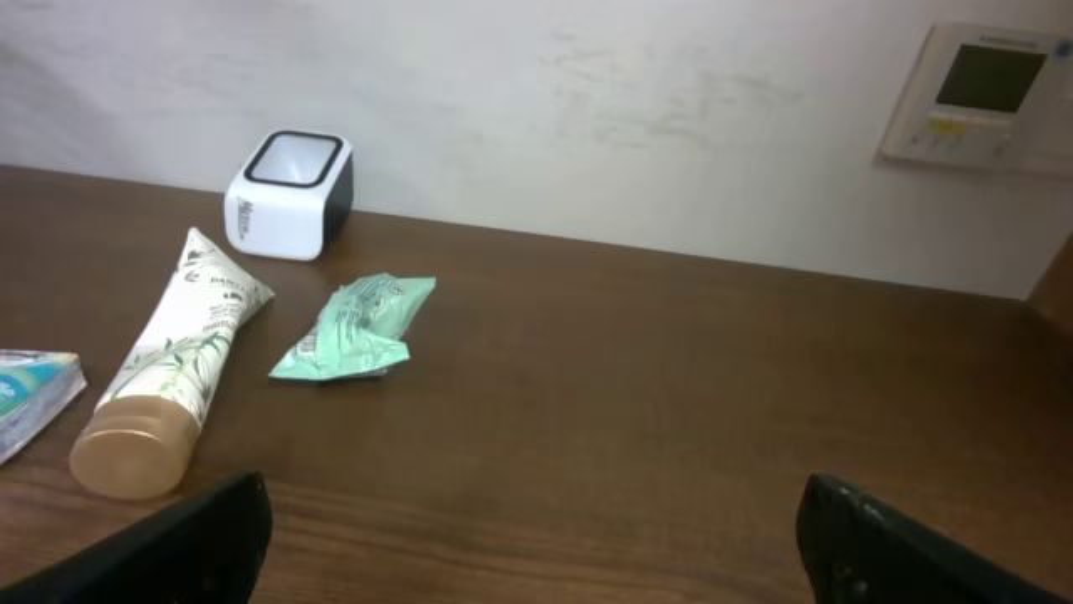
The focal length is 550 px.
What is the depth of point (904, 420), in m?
0.406
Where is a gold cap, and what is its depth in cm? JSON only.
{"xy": [131, 450], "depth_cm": 26.5}
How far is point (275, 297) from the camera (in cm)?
45.1
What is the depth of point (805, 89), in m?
0.528
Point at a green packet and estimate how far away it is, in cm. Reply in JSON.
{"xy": [352, 346], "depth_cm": 35.0}
